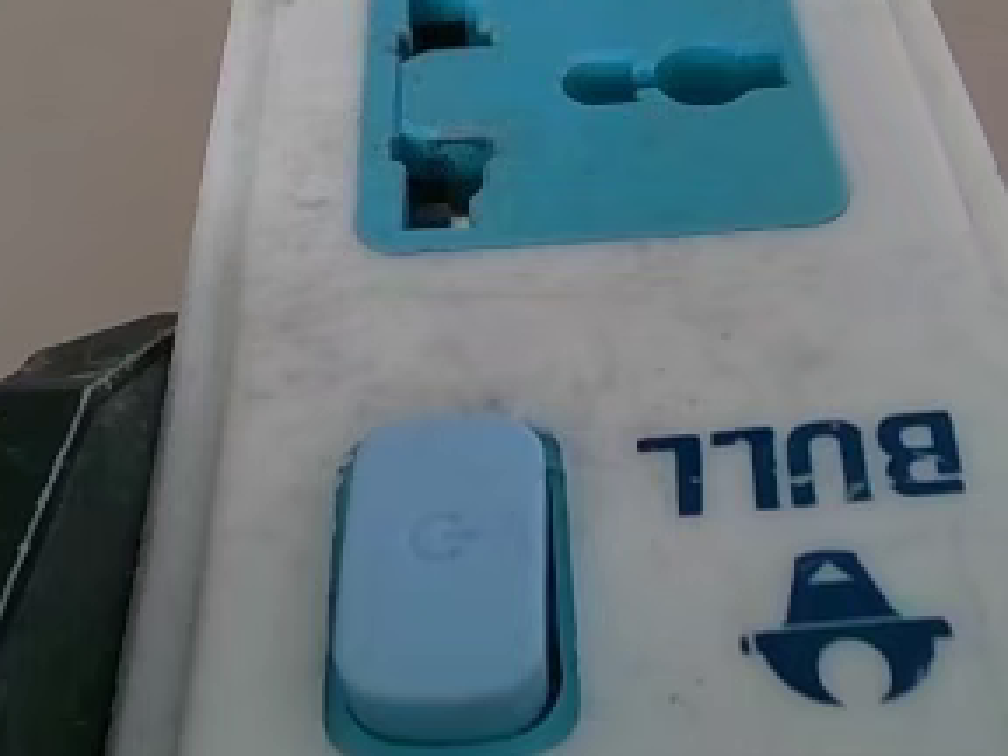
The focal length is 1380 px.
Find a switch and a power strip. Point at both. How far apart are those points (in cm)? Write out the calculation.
Switch: pixel (446, 659), depth ≈ 6.7 cm
Power strip: pixel (645, 579), depth ≈ 7.2 cm
Offset in the image plane ≈ 1.1 cm
Depth offset = 7.2 − 6.7 = 0.5 cm
Total distance = √(offset in the image plane² + depth offset²) = √(1.1² + 0.5²) = 1.2 cm
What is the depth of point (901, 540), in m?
0.072
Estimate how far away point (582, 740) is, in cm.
6.7
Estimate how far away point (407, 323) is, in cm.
8.6
